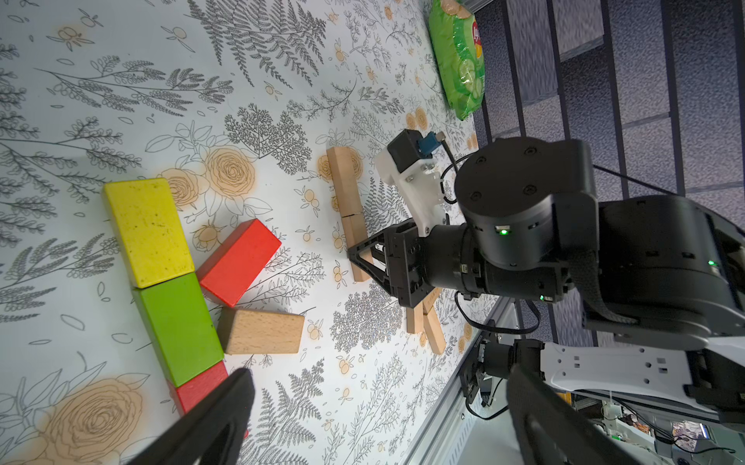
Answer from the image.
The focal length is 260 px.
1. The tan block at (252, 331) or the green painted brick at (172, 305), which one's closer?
The green painted brick is the nearer one.
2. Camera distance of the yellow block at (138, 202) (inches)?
Roughly 6.1 in from the viewpoint.
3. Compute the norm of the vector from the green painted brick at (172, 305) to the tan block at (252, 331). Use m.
0.055 m
